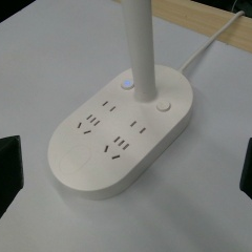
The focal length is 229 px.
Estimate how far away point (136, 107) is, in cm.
24.6
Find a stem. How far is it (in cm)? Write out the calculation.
Location: (140, 47)
Edge pixels: (128, 52), (153, 48)
Size in the image = √((153 - 128)² + (52 - 48)²) = 25 px
Real size ≈ 2.1 cm
Depth = focal length × real size / size in the image = 229 × 2.1 / 25 = 19.2 cm
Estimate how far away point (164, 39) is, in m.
0.344
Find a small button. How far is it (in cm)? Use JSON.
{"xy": [125, 83], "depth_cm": 26.6}
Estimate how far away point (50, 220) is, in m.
0.230
